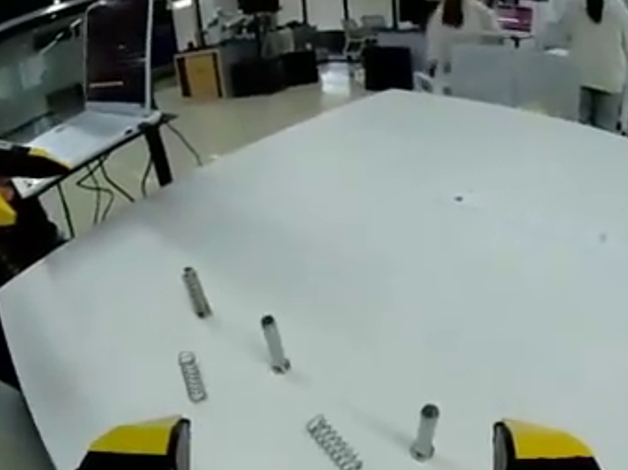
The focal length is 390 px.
Query: Depth to the spring at (192, 378), please.
1) 0.097 metres 2) 0.593 metres 3) 0.325 metres 4) 0.178 metres
Result: 3
Query: Relative to the camera, is the point at (327, 142) farther off than the point at (67, 431)?
1) No 2) Yes
Result: 2
Query: What is the depth value of the point at (110, 21)?
1) 0.985 metres 2) 0.361 metres 3) 1.628 metres 4) 0.596 metres
Result: 4
Query: Camera-wise, the point at (181, 149) or the point at (329, 153), which is closer?
1) the point at (329, 153) 2) the point at (181, 149)
Result: 1
